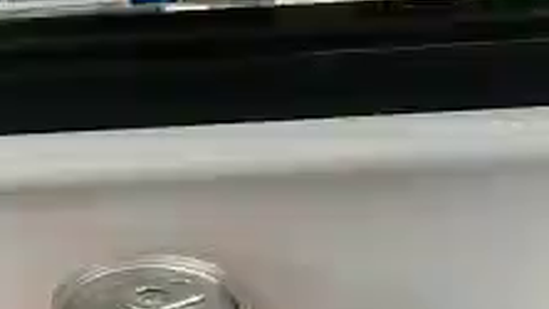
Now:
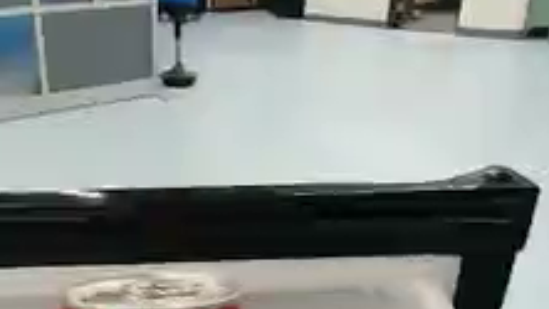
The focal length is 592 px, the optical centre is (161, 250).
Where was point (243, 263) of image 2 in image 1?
[347, 121]
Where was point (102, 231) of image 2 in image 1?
[121, 65]
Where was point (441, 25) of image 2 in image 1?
hidden
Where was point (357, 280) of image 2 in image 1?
[544, 141]
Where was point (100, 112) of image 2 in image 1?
hidden
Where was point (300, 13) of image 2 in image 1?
hidden
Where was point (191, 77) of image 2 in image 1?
hidden
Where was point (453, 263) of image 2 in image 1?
out of view
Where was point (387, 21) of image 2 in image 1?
hidden
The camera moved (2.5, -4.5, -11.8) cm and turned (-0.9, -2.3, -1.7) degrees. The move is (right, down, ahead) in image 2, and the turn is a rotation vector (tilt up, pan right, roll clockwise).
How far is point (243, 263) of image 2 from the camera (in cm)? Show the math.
Match in image 1: (347, 121)
Lens distortion: small
With the camera's turn undone = (347, 121) rotated by (0.9, 2.3, 1.7) degrees = (378, 115)
Shift in y = 115 − 263 = -148 px
Pixels from centre = 115 − 250 = -135 px
Depth = (focal length × move down − pixels from centre × move ahead) ÷ shift = (592 × (-4.5) − (-135) × (-11.8)) ÷ (-148) = (-2664 − 1593) ÷ (-148) = -4257 ÷ (-148) = 28.8 cm
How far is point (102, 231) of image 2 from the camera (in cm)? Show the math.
Match in image 1: (121, 65)
Lens distortion: small
With the camera's turn undone = (121, 65) rotated by (0.9, 2.3, 1.7) degrees = (150, 54)
Shift in y = 54 − 231 = -177 px
Pixels from centre = 54 − 250 = -196 px
Depth = (focal length × move down − pixels from centre × move ahead) ÷ shift = (592 × (-4.5) − (-196) × (-11.8)) ÷ (-177) = (-2664 − 2312.8) ÷ (-177) = -4976.8 ÷ (-177) = 28.1 cm
